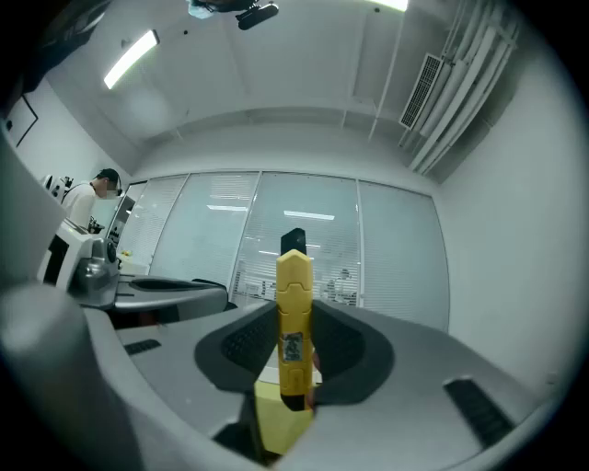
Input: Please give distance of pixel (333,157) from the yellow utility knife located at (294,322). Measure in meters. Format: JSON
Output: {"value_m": 1.80}
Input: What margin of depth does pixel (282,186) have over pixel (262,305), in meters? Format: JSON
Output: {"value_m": 1.30}
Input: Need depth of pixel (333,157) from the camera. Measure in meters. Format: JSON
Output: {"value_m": 1.52}
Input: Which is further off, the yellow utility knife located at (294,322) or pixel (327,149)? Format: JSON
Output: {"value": "pixel (327,149)"}
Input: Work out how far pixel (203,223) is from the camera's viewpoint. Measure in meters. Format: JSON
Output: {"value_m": 1.27}
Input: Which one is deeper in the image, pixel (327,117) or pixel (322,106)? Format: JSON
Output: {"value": "pixel (327,117)"}
